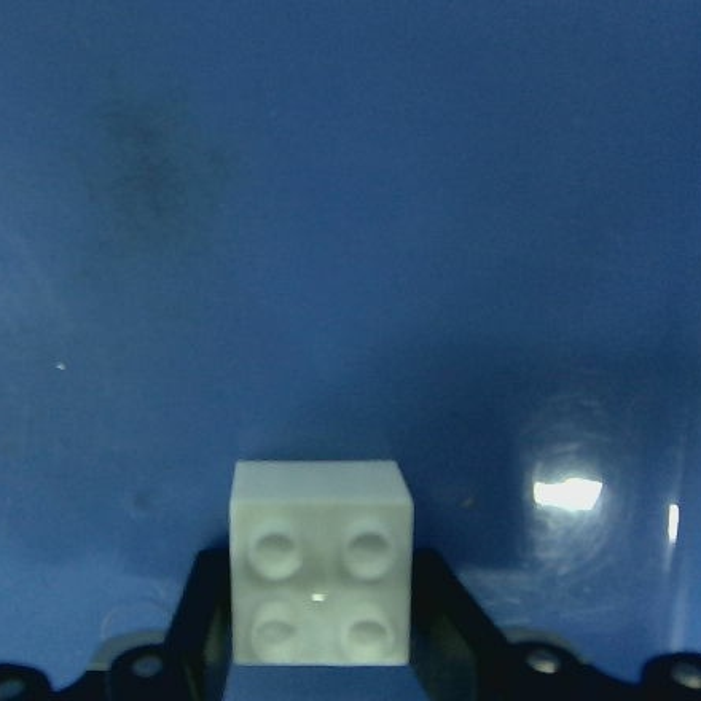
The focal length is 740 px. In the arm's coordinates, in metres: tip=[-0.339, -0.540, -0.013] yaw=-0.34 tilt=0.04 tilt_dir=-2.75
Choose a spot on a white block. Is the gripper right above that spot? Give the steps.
White block: at (319, 560)
Going straight down, the gripper lands at: (325, 586)
Error right in the picture ≈ -0.003 m
Error up in the picture ≈ 0.019 m
Picture right, in the arm's axes = (cos(yaw), sin(yaw)) = (cos(-0.34), sin(-0.34)) = (0.943, -0.333)
Picture up, in the arm's axes = (-sin(yaw), cos(yaw)) = (0.333, 0.943)
Move = error right × picture right + error up × picture up = -0.003 × (0.943, -0.333) + 0.019 × (0.333, 0.943) = (0.003, 0.019) m
Target = tip + move = (-0.339, -0.540) + (0.003, 0.019) = (-0.336, -0.521) m
Length of the move = √(0.003² + 0.019²) = 0.019 m
Lined up (within 0.02 m)? 0.019 < 0.02, so yes
